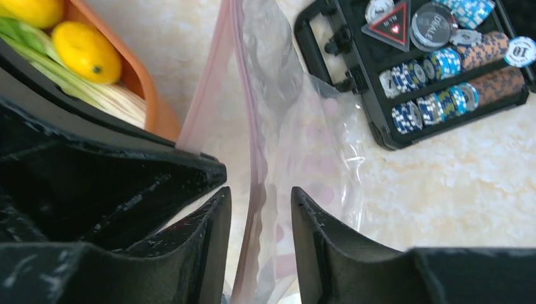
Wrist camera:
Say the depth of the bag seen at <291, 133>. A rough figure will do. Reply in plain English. About 0.39 meters.
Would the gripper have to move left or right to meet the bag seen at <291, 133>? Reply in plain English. Easy: right.
